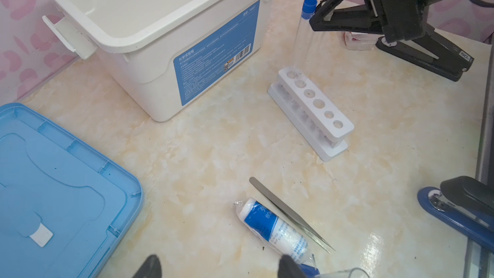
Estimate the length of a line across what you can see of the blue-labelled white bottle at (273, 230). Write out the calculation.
Real size ≈ 3.1 cm
Opposite edges: (266, 240), (283, 220)
Apparent size = sqrt((283 - 266)^2 + (240 - 220)^2) = 26 px
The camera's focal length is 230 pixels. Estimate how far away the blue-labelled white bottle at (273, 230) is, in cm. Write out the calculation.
Distance from the camera = focal length * real size / apparent size = 230 * 3.1 / 26 = 27.4 cm
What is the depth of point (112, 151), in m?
0.371
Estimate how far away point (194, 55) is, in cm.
32.9
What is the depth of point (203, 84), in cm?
39.4
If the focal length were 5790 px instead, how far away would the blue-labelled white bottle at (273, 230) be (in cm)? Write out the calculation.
Distance from the camera = focal length * real size / apparent size = 5790 * 3.1 / 26 = 690.3 cm
